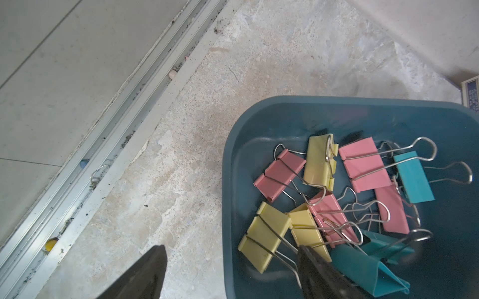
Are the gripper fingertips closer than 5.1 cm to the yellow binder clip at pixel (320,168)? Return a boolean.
False

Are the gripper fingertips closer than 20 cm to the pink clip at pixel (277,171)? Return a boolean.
True

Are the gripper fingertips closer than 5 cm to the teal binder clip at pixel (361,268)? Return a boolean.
False

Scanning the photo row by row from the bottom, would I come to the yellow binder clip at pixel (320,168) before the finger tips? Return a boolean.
False

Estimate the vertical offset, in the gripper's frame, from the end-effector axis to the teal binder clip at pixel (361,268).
5.6 cm down

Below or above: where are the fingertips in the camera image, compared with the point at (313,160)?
Below

